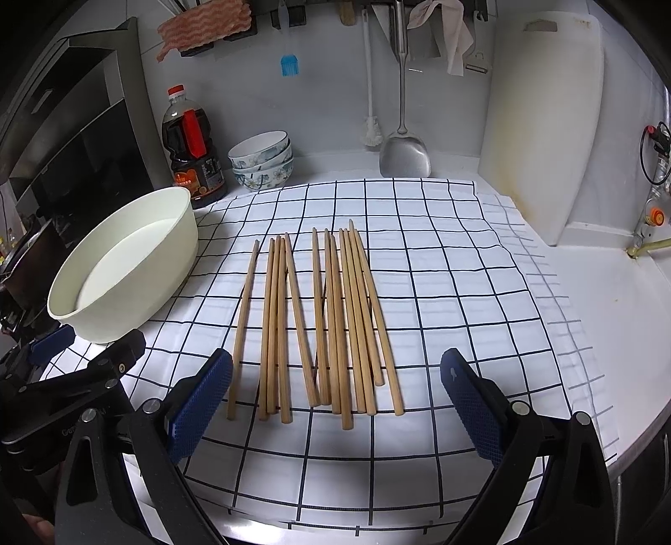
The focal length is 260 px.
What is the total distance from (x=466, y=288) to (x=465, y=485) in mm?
198

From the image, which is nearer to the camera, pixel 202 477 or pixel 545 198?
pixel 202 477

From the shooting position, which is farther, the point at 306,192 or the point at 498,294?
the point at 306,192

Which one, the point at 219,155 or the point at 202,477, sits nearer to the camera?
the point at 202,477

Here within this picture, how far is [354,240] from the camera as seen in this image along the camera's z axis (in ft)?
1.057

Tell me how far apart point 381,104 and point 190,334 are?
1.621 feet

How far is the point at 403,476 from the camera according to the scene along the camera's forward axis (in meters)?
0.138

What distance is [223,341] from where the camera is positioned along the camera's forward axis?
0.232 m

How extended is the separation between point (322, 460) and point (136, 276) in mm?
242

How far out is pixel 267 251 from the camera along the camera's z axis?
0.325 metres

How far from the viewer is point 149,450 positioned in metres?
0.045

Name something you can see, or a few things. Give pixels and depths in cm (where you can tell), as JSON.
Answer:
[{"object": "white checked cloth", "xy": [440, 294], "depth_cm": 25.5}, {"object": "metal spatula", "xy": [405, 155], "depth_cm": 39.4}, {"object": "white cutting board", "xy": [541, 126]}]

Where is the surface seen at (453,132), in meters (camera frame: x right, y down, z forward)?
(0.246, -0.323, 0.432)

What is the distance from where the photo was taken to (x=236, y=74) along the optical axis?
13.71 inches

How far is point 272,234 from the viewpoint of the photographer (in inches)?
13.87

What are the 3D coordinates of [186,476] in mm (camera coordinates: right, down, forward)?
(-119, 151, 136)

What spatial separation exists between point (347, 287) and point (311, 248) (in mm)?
84

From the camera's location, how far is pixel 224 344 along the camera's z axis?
0.754ft
